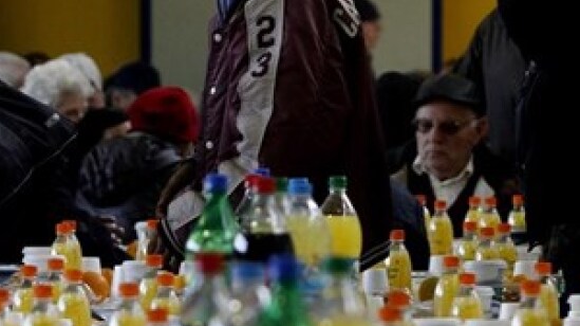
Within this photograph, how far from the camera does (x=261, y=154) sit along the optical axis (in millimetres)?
13106

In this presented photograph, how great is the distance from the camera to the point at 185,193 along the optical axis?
1380 cm

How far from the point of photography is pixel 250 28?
523 inches

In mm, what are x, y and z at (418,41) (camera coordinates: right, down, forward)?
(855, -802, 30472)

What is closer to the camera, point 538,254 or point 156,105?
point 538,254

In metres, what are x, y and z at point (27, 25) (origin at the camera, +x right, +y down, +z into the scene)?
(-1.81, -0.94, 31.64)

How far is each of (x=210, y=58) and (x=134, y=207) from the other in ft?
24.6

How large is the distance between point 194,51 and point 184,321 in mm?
22833

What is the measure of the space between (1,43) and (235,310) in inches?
925

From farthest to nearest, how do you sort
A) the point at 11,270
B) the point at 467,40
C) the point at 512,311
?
the point at 467,40 > the point at 11,270 > the point at 512,311

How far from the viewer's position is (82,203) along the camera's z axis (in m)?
20.5

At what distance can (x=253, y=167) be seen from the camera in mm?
13170

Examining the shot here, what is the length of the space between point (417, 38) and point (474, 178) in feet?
35.8

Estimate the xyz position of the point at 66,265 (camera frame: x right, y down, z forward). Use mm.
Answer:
(-682, 311, 13993)

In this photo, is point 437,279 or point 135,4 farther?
point 135,4

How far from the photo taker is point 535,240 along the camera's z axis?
1437cm

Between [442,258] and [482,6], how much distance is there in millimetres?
16931

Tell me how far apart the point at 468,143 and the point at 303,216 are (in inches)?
329

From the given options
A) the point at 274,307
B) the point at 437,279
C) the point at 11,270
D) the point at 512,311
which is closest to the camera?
the point at 274,307

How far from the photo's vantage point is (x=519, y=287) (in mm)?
13387

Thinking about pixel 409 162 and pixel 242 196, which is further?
pixel 409 162

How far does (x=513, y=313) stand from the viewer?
11.5 m

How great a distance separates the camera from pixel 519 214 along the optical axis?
60.7ft
